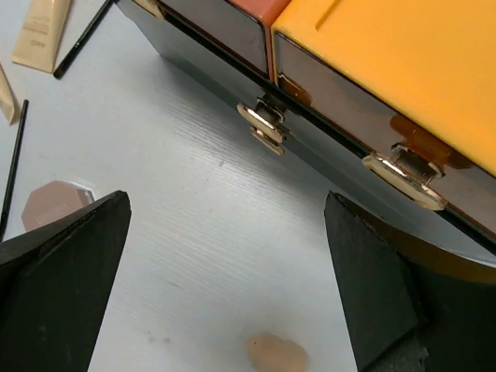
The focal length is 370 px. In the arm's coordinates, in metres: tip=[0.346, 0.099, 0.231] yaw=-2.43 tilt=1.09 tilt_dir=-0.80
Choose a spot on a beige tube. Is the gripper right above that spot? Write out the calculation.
Beige tube: pixel (37, 45)
Where the gripper would land: (258, 222)
Gap right in the image ≈ -0.248 m
Gap up in the image ≈ 0.195 m
Image right, in the arm's axes = (cos(yaw), sin(yaw)) = (cos(-2.43), sin(-2.43)) = (-0.757, -0.653)
Image up, in the arm's axes = (-sin(yaw), cos(yaw)) = (0.653, -0.757)
Move = gap right × image right + gap up × image up = -0.248 × (-0.757, -0.653) + 0.195 × (0.653, -0.757) = (0.315, 0.014) m
Target = tip + move = (0.346, 0.099) + (0.315, 0.014) = (0.661, 0.113) m
Length of the move = √(0.315² + 0.014²) = 0.315 m
Lined up (within 0.02 m)? 0.315 ≥ 0.02, so no
